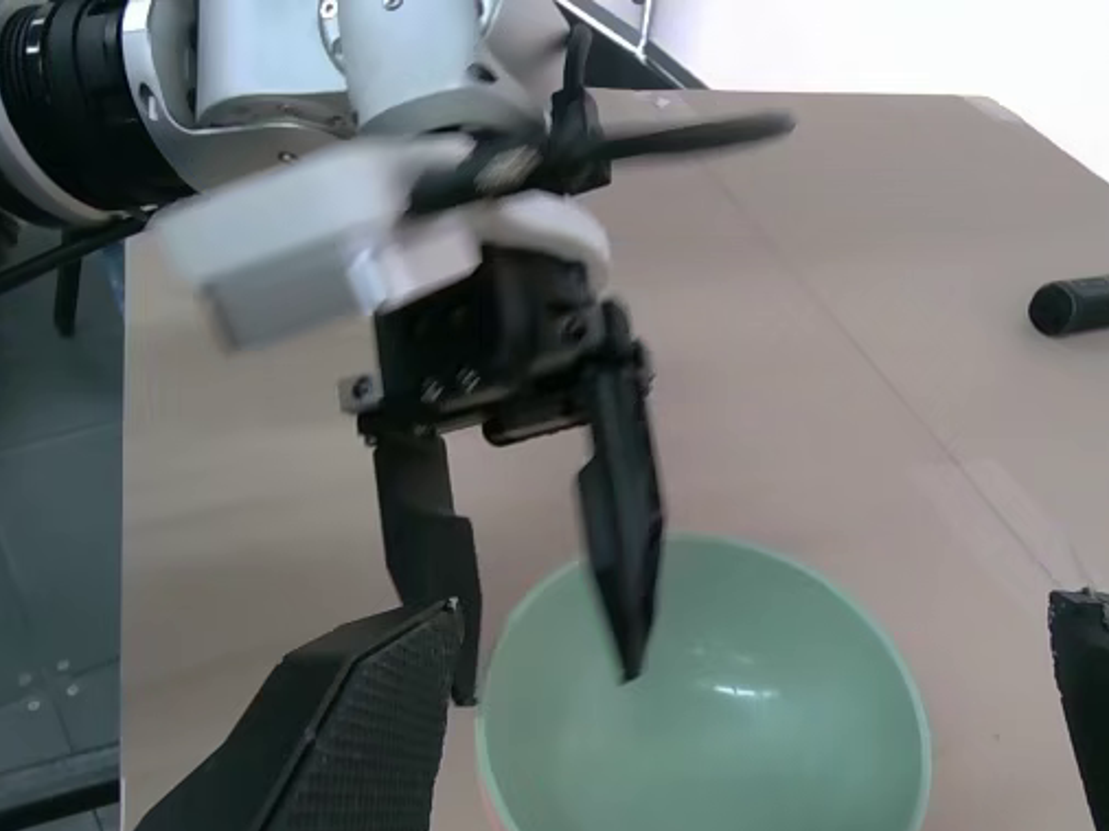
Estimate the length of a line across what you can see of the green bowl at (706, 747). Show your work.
True span ≈ 13.1 cm
Opposite edges: (486, 687), (924, 807)
Span in pixels = √((924 - 486)² + (807 - 687)²) = 454 px
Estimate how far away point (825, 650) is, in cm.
30.4
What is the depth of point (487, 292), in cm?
19.6
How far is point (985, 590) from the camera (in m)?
0.402
